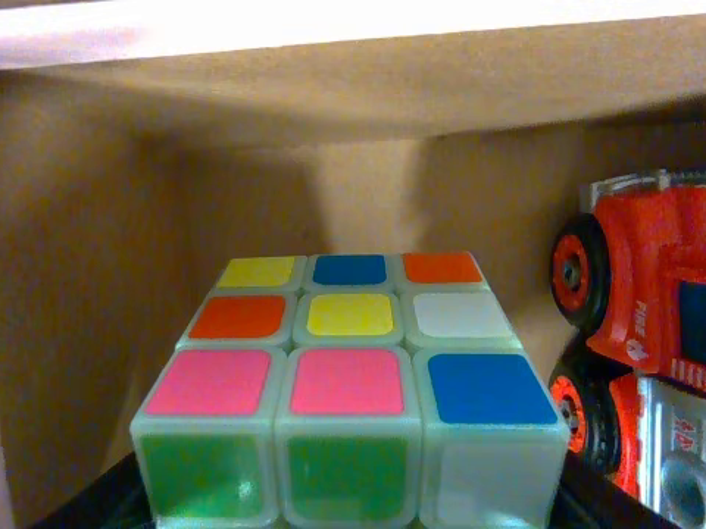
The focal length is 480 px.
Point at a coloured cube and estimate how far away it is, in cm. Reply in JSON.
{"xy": [494, 426], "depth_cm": 5.8}
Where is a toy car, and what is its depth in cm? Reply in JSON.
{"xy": [687, 276], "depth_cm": 10.3}
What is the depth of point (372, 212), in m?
0.156
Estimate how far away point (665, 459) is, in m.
0.108
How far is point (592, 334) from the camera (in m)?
0.128
